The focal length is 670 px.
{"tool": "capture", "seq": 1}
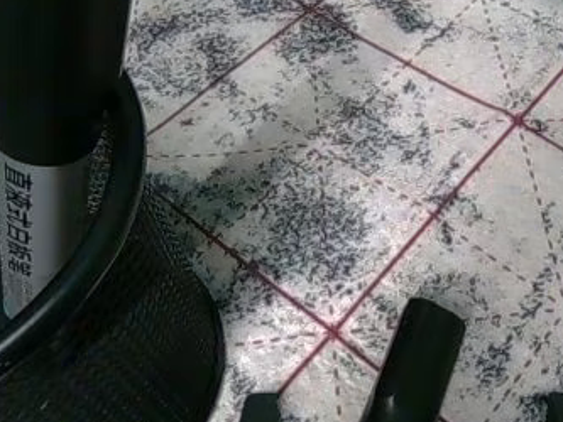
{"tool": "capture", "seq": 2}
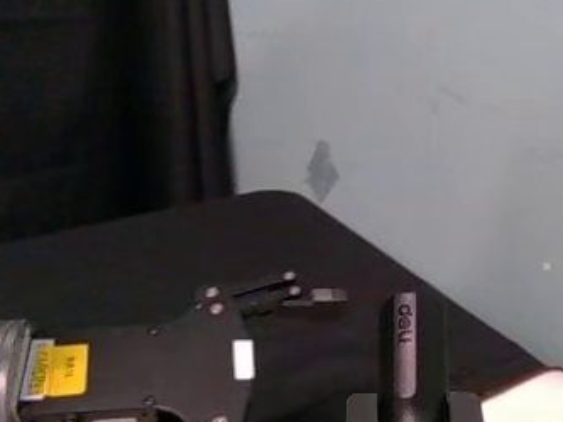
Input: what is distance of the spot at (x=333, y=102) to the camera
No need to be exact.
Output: Approx. 28 in.
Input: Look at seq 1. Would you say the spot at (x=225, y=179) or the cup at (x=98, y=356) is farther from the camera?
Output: The spot at (x=225, y=179).
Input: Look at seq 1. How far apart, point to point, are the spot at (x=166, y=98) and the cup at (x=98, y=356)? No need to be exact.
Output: Approx. 6 in.
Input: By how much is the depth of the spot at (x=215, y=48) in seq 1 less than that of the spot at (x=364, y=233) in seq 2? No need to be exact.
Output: 18 in.
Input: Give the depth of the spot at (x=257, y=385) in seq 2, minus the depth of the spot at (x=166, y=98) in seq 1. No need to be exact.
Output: 10 in.
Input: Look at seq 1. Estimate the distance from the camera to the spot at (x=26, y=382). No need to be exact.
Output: Approx. 4 in.
